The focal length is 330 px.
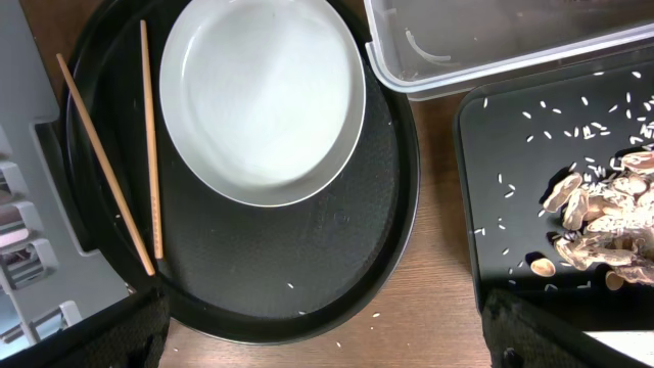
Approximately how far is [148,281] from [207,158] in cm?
17.4

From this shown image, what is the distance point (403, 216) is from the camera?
0.28 metres

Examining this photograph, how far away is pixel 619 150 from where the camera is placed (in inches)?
9.29

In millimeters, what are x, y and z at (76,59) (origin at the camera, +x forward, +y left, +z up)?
(317, 240, 119)

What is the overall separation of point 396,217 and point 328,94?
4.69 inches

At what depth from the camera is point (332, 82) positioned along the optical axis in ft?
0.90

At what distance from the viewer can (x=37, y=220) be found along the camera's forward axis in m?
0.33

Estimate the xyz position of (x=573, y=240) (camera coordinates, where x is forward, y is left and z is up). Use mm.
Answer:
(254, -193, -45)

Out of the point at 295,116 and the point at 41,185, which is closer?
the point at 295,116

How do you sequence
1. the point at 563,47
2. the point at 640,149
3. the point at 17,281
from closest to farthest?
the point at 563,47
the point at 640,149
the point at 17,281

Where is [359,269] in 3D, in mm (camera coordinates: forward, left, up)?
(309, -33, -80)

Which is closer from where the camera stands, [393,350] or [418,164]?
[418,164]

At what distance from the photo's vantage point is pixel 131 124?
339 millimetres

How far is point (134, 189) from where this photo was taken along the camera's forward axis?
1.175 ft

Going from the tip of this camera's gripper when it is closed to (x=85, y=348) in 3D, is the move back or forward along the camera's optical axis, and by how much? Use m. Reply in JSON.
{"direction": "back", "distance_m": 0.031}

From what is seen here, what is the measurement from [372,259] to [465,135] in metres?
0.13

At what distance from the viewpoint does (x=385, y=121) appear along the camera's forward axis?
27.2cm

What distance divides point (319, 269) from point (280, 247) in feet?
0.14

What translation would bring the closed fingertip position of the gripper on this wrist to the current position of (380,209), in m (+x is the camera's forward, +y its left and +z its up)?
(0.196, -0.050, 0.012)

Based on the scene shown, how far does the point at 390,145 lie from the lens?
0.28 meters

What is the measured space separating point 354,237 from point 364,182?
0.173 feet

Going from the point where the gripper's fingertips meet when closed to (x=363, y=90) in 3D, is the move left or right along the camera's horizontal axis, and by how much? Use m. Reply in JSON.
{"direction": "right", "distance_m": 0.031}

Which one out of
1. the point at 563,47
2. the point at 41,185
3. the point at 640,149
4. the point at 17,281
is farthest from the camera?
the point at 41,185

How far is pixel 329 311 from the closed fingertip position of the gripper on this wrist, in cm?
24.3

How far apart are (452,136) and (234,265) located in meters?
0.25

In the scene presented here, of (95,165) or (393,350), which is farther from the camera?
(95,165)

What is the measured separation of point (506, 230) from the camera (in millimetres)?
269
